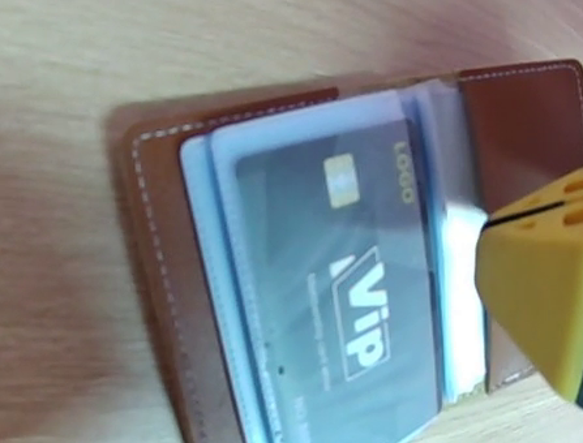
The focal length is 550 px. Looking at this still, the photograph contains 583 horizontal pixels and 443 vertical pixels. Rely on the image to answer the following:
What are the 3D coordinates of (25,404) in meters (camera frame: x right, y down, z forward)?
(-0.053, 0.037, 0.097)

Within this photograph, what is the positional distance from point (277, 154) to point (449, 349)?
7.9 cm

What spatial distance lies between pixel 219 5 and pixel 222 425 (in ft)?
0.309

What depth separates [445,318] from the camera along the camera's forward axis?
5.84 inches

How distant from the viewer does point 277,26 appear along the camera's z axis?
126 mm

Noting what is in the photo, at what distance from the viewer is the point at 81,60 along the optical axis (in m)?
0.100

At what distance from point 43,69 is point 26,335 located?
0.053 m

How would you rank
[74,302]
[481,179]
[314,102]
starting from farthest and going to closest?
[481,179] → [314,102] → [74,302]

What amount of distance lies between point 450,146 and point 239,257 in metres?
0.069

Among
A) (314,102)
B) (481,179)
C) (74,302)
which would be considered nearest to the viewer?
(74,302)

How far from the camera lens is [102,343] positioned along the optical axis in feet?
0.349

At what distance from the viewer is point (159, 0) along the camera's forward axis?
10.8cm

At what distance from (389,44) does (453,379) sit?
3.85 inches

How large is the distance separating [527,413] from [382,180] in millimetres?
151

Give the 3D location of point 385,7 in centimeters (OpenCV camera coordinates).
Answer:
(2.8, -6.0, 14.6)

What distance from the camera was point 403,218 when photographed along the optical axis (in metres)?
0.136

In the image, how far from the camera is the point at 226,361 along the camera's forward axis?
114 mm

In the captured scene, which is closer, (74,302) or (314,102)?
(74,302)

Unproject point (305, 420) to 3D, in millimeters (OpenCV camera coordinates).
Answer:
(4, 47, 124)

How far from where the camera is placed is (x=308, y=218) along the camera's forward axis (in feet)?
0.390

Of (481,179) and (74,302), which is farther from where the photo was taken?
(481,179)

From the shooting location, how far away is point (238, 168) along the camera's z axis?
109 millimetres

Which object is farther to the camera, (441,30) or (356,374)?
(441,30)
